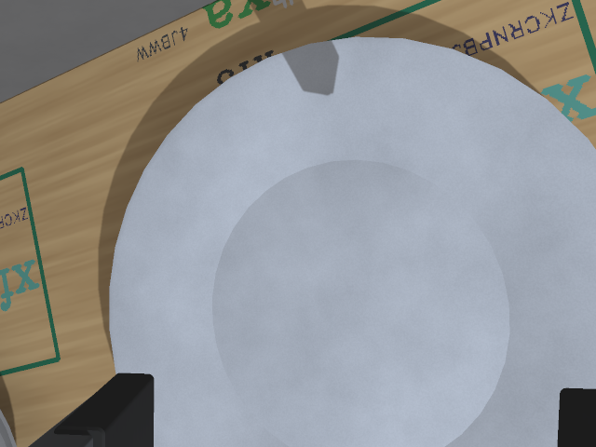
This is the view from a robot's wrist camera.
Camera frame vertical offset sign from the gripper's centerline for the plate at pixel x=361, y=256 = up
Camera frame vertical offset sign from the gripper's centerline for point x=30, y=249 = up
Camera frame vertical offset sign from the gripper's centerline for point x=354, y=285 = up
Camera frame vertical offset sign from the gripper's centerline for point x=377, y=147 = up
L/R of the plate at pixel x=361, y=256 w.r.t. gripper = right
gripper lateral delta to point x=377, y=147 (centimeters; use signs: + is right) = 2.0
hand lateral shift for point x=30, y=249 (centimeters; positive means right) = -19.3
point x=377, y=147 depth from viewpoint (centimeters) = 28.1
